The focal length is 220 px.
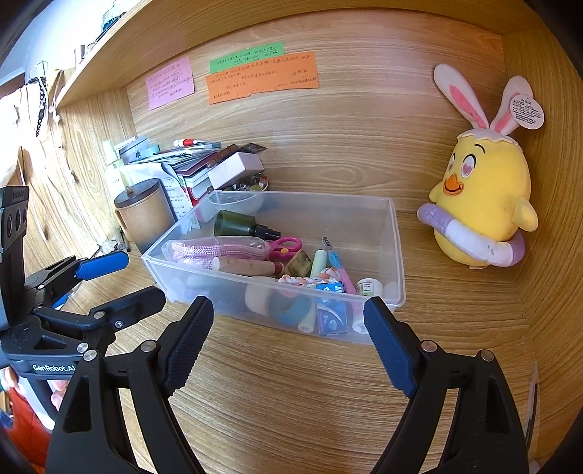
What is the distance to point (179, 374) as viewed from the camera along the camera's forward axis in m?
0.065

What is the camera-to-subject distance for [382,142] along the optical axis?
1.006 feet

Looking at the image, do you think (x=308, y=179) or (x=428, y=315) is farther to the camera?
(x=308, y=179)

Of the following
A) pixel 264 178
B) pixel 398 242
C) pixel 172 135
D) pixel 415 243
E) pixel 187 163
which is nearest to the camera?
pixel 398 242

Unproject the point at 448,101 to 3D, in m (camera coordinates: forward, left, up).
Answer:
(0.219, -0.239, 0.209)

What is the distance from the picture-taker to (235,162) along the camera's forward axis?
1.103 ft

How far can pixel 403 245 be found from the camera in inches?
11.45

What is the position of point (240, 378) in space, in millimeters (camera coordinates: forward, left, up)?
(175, 43, -124)

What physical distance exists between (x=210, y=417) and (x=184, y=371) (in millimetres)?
129

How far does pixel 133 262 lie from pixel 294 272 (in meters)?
0.301

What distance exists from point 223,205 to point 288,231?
0.362ft

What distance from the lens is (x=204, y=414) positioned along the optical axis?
14.4 centimetres

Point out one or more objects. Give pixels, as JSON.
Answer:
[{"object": "plush chick", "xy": [480, 204]}]

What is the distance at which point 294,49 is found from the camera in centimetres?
25.4

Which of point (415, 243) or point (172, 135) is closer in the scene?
point (415, 243)

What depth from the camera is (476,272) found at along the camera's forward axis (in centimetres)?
22.3

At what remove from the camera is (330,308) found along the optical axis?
16.4 centimetres

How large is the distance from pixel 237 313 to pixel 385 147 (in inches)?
12.46
